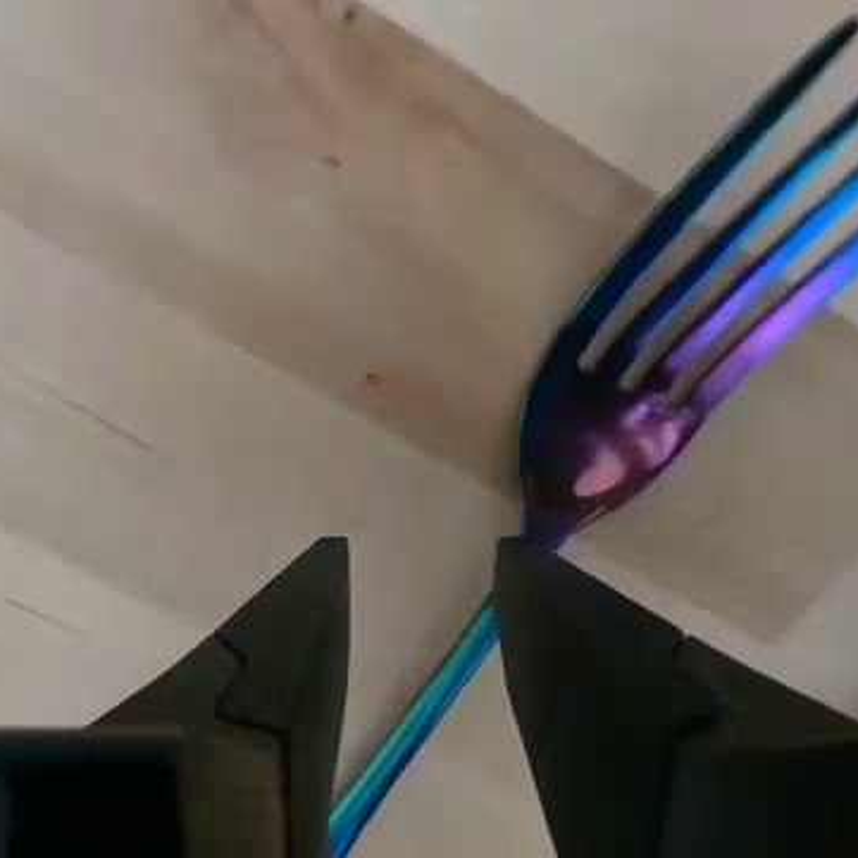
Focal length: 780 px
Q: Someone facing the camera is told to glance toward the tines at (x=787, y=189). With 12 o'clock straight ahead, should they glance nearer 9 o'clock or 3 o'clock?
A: 9 o'clock
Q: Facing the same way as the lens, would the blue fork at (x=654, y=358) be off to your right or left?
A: right
